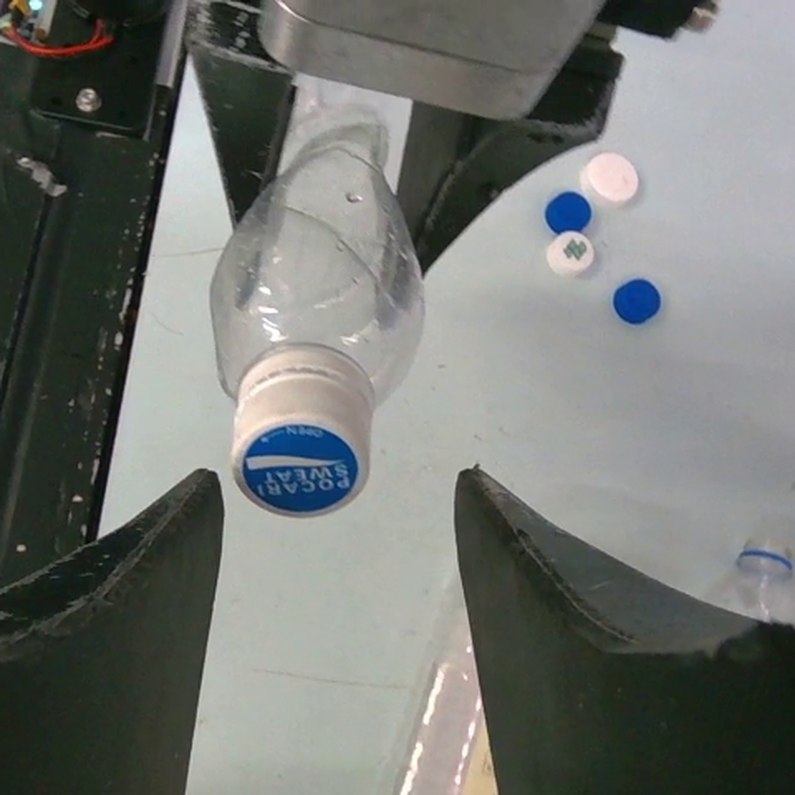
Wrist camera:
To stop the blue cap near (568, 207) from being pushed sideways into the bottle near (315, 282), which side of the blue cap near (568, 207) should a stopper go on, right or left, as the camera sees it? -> left
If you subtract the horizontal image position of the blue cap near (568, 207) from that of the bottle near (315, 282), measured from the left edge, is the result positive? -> no
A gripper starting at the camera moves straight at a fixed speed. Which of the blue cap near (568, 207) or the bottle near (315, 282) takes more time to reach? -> the blue cap
